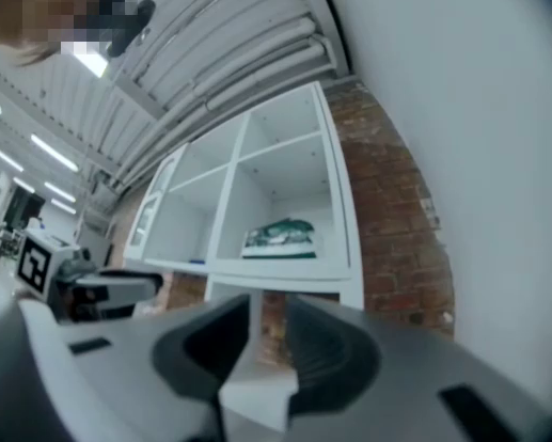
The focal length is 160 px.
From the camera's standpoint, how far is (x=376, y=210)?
0.524 meters

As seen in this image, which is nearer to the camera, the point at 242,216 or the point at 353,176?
the point at 242,216

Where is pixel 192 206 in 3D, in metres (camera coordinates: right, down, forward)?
(-0.416, -0.072, 0.741)

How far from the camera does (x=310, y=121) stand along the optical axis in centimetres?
60.4

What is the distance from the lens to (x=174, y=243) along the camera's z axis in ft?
2.099

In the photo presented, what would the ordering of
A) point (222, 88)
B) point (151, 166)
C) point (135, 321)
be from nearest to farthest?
point (135, 321) < point (222, 88) < point (151, 166)

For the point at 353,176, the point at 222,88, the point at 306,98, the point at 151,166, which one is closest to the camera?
the point at 306,98

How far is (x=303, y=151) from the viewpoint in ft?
1.326

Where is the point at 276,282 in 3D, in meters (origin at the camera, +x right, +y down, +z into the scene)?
(0.001, 0.104, 0.264)

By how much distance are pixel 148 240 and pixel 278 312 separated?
57.4 centimetres

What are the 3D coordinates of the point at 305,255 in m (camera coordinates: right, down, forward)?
(0.052, 0.061, 0.277)

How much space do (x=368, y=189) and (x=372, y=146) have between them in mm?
232

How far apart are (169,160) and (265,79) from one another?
34.00 inches

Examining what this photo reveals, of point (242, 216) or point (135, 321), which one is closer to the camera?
point (135, 321)

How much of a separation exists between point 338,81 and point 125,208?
11.418 ft

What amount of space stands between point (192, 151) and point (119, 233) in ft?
7.621

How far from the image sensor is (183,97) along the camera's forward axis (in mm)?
1323

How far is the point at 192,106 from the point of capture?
131.5 cm

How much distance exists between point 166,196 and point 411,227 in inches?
37.89

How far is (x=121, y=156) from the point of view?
6.546 feet

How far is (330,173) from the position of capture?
302 millimetres

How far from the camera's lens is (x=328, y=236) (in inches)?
19.83

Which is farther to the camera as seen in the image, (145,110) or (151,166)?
(151,166)
